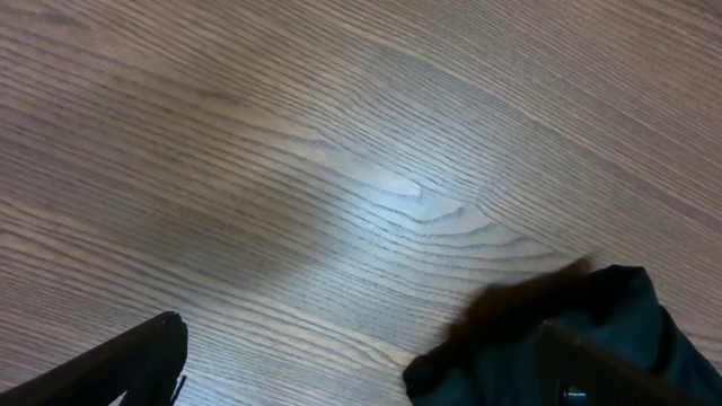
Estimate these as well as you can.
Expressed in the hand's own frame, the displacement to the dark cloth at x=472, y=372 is 8.6 centimeters to the right, 17.3 centimeters down and 12.8 centimeters forward.
